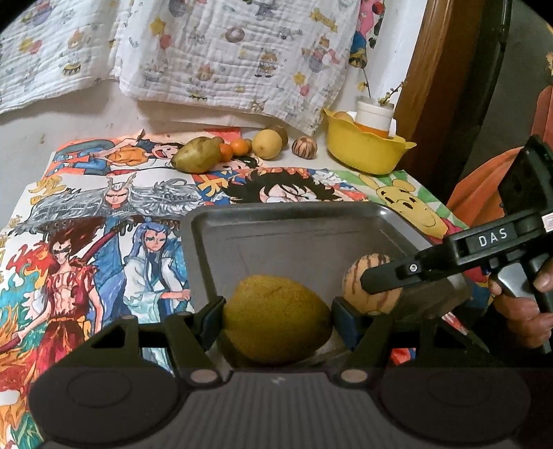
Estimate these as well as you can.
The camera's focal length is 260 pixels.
**Looking at this photo, what's the depth of the surface at column 400, row 332? Measure in cm. No need to be exact. Use a full sentence.**
The surface at column 400, row 332 is at a depth of 9 cm.

**Looking at this photo, what's the depth of the surface at column 153, row 41? Measure in cm. No need to be exact. Use a full sentence.**
The surface at column 153, row 41 is at a depth of 26 cm.

**Looking at this photo, what's the depth of the surface at column 406, row 406? Measure in cm. No need to be exact. Use a full sentence.**
The surface at column 406, row 406 is at a depth of 4 cm.

**Looking at this photo, what's the depth of the surface at column 314, row 160? Measure in cm. No need to be exact. Use a full sentence.**
The surface at column 314, row 160 is at a depth of 53 cm.

**Looking at this photo, what's the depth of the surface at column 436, row 127? Measure in cm. No need to be exact. Use a full sentence.**
The surface at column 436, row 127 is at a depth of 57 cm.

**Looking at this photo, what's the depth of the surface at column 199, row 351? Measure in cm. No need to be exact. Use a full sentence.**
The surface at column 199, row 351 is at a depth of 7 cm.

**What's the as-the-crow-flies distance from the surface at column 406, row 406 to the surface at column 193, row 207? Measure in cm. No need to be exact. Use a full sentence.**
A straight line from the surface at column 406, row 406 to the surface at column 193, row 207 would be 29 cm long.

